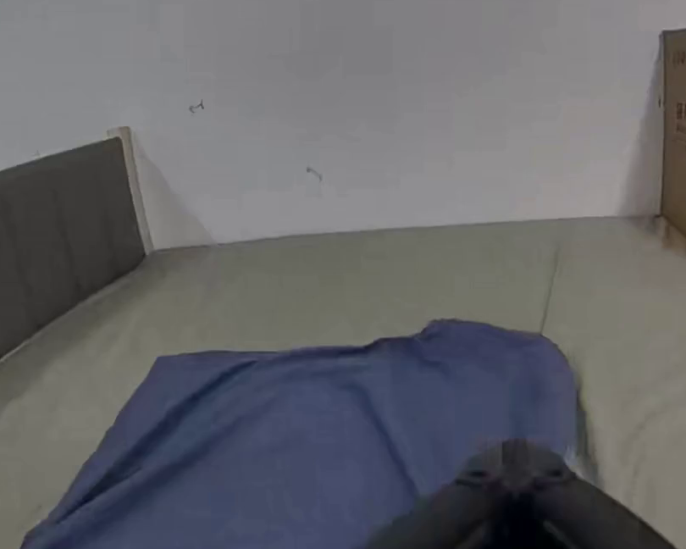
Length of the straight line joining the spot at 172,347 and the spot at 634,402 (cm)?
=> Roughly 72.3 cm.
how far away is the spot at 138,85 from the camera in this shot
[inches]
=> Roughly 52.5 in.
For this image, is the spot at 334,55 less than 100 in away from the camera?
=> Yes.
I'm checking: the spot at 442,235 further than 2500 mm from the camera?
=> No.
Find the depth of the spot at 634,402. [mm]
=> Around 465 mm.
